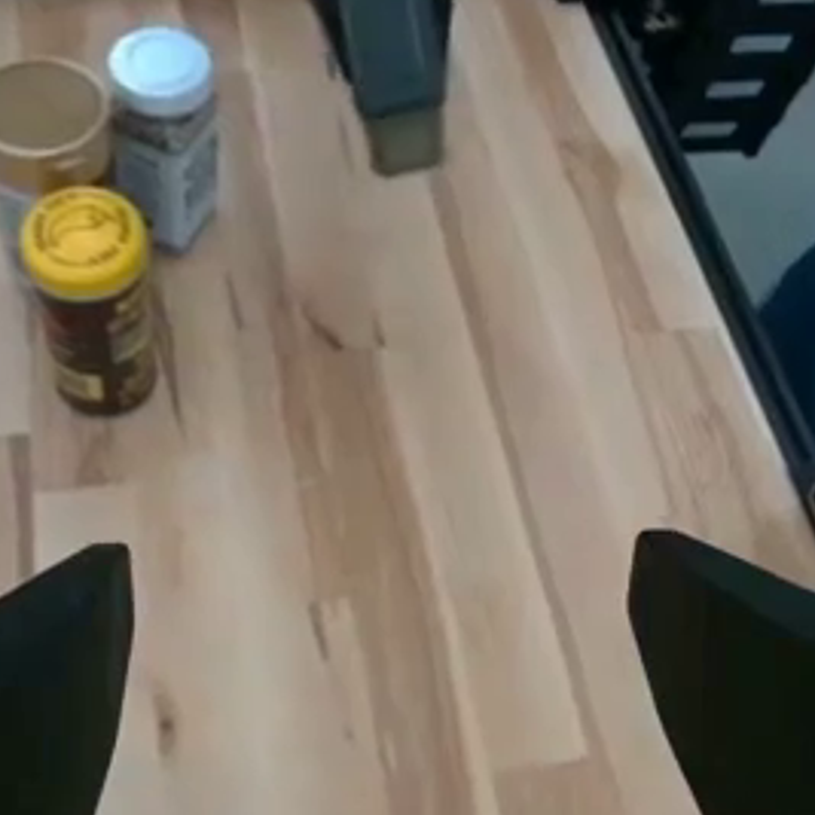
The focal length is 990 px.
* **depth of the yellow-lidded jar at (x=86, y=236):** 38.5 cm.
* **depth of the white-lidded jar at (x=160, y=129):** 44.2 cm.
* **width of the yellow-lidded jar at (x=86, y=236) in scene:** 4.5 cm.
